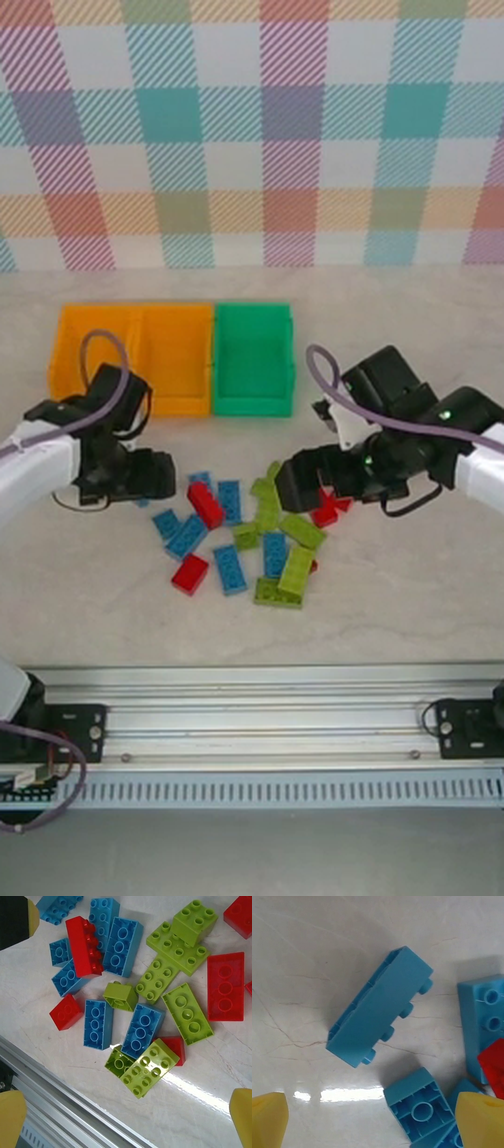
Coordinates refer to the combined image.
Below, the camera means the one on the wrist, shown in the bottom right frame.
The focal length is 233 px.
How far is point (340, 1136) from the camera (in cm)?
16.0
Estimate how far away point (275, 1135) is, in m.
0.082
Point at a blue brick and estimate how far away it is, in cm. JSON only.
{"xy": [379, 1016], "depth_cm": 11.5}
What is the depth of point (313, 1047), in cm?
14.5
